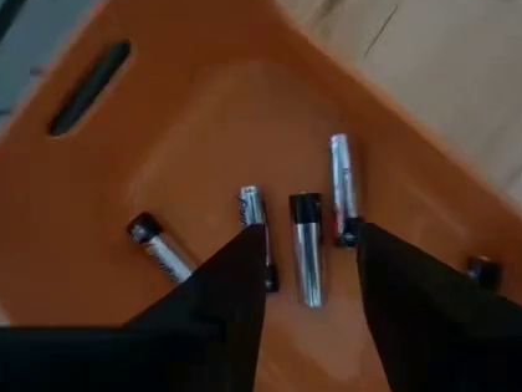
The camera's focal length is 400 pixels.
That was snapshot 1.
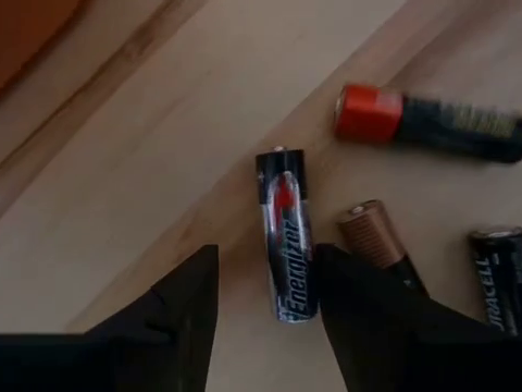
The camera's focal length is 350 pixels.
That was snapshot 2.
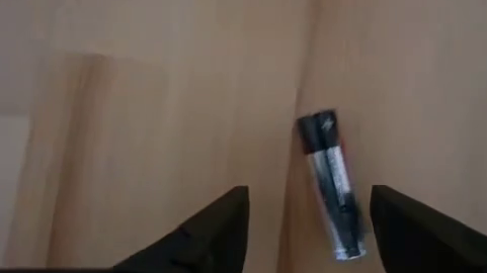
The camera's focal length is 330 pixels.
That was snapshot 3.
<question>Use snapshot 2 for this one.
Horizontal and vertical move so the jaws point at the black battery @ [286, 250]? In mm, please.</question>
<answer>Right 6 mm, then up 7 mm.</answer>
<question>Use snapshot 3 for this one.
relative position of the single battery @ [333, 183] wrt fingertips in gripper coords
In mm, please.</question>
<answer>Right 11 mm, then up 0 mm, then forward 12 mm.</answer>
